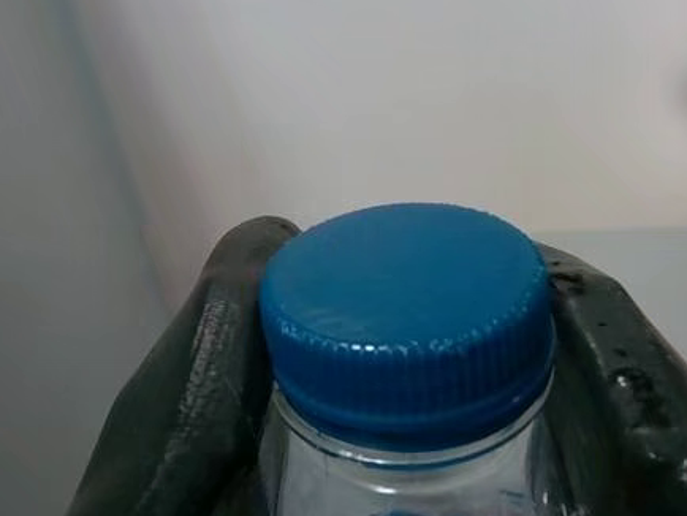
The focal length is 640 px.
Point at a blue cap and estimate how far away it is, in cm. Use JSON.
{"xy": [407, 318], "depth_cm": 6.4}
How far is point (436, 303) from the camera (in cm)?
6.5
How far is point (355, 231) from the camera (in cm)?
8.0
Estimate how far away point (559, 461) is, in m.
0.070
